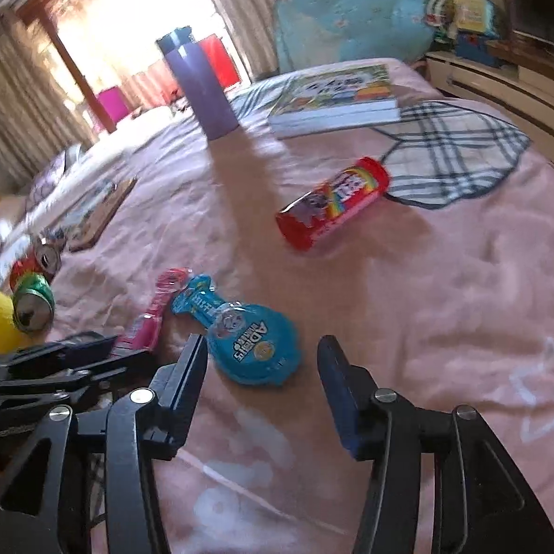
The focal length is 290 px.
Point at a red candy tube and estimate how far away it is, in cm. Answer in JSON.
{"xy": [333, 203], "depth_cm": 18.5}
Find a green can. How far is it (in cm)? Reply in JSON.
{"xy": [33, 303], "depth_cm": 26.5}
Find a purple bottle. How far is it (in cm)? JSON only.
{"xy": [201, 86], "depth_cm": 36.6}
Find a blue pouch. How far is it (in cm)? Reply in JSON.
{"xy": [248, 339], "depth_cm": 13.7}
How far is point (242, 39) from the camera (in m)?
1.682
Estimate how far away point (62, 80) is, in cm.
167.7
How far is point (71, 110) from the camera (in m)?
1.792
